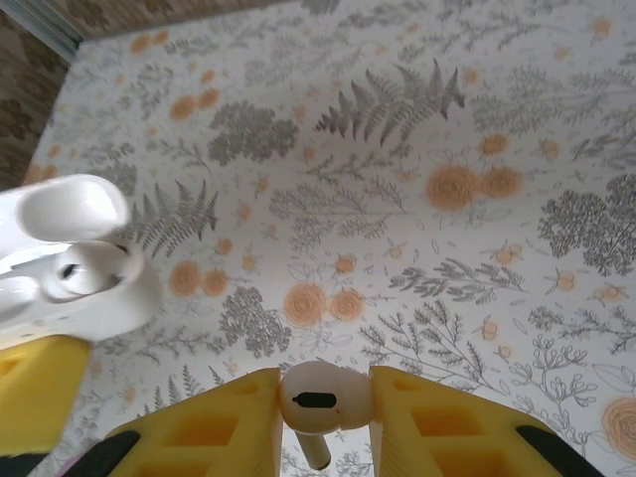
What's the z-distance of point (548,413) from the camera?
275 millimetres
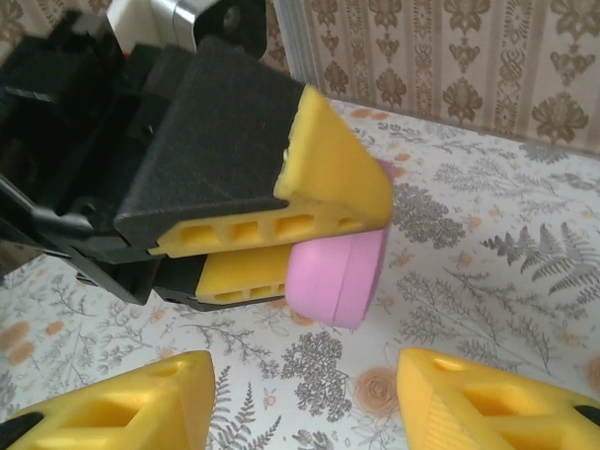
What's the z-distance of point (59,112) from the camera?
87 millimetres
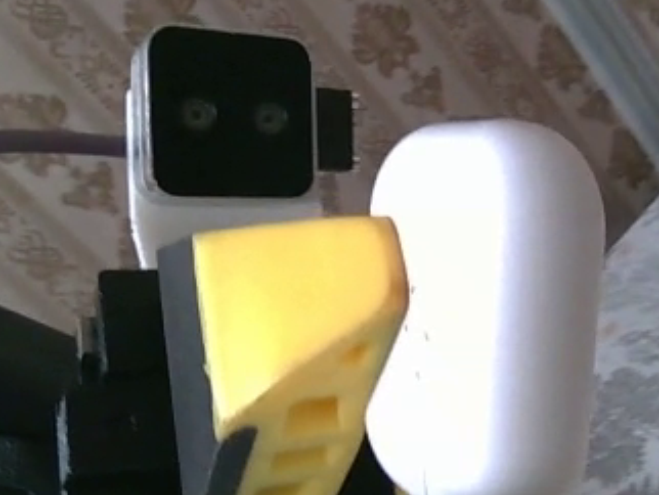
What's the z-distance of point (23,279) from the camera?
696 millimetres
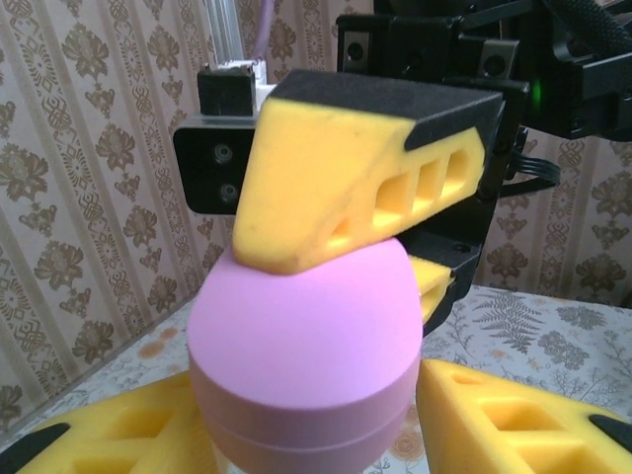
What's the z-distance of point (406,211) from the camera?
82 millimetres
